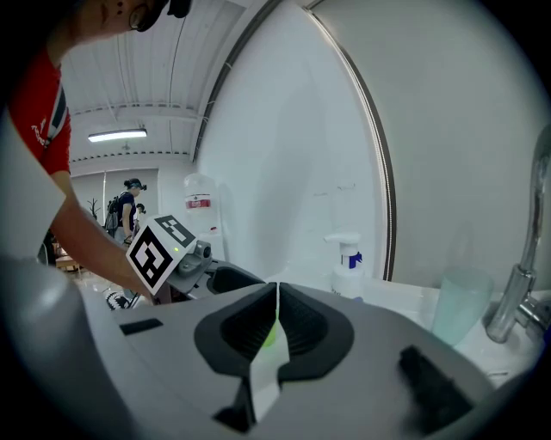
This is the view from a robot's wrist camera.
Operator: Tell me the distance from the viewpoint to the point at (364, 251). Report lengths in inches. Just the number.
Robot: 9.3
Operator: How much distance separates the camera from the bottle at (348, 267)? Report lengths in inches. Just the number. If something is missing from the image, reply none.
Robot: 6.2
